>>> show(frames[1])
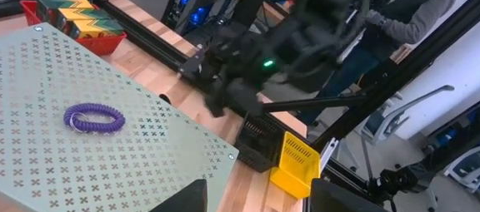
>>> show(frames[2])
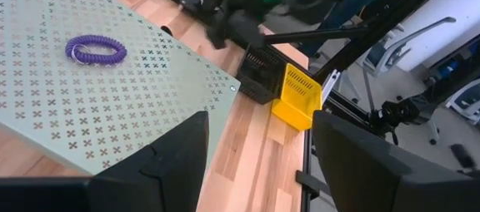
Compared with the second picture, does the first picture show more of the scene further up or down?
up
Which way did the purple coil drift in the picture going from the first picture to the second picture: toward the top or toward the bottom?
toward the top
